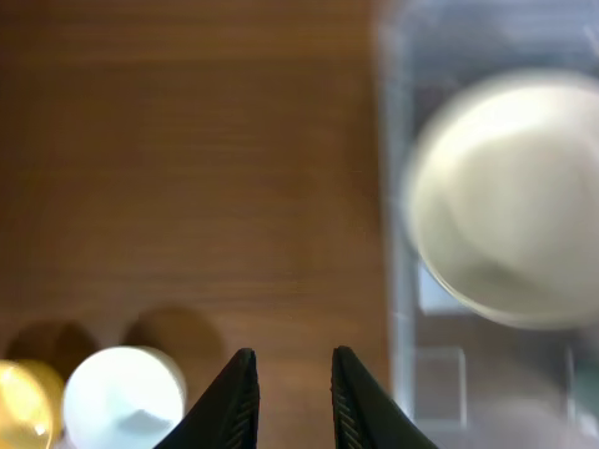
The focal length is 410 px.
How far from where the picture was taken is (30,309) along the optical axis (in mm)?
450

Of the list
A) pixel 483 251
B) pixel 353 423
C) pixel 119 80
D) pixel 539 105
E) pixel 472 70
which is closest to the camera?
pixel 353 423

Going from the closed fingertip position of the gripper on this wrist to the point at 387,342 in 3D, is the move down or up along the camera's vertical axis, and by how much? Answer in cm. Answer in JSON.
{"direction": "down", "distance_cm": 8.7}

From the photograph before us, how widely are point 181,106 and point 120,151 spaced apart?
8.4 cm

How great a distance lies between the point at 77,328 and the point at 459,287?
0.403m

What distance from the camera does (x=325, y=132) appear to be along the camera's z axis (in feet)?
1.407

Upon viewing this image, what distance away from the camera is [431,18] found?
423 millimetres

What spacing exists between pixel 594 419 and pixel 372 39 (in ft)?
1.469

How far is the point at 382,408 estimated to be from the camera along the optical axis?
65 mm

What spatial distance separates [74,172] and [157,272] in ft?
0.485

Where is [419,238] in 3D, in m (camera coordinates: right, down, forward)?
(0.118, 0.014, 0.396)

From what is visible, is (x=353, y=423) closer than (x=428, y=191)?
Yes

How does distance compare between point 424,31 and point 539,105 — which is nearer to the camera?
point 539,105

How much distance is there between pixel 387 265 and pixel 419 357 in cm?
10.0

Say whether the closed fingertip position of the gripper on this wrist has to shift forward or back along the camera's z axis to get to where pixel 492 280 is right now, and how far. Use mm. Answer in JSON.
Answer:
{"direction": "forward", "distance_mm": 269}

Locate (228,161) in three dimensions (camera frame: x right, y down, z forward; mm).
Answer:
(-76, -68, 436)

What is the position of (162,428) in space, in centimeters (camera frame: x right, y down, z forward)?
(-14.6, 21.8, 43.0)

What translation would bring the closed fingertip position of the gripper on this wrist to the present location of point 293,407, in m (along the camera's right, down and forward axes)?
(-0.005, 0.157, 0.327)

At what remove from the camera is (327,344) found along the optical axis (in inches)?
16.57

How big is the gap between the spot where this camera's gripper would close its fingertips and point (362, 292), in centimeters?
33.3

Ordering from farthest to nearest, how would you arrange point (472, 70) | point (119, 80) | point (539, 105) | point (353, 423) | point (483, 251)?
point (119, 80), point (472, 70), point (483, 251), point (539, 105), point (353, 423)

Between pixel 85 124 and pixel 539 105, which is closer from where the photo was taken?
pixel 539 105

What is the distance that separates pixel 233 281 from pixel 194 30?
0.913 ft

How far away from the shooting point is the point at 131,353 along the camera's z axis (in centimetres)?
40.6

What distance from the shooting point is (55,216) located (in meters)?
0.451

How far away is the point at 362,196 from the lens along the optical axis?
423 millimetres

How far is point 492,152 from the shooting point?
0.375 metres
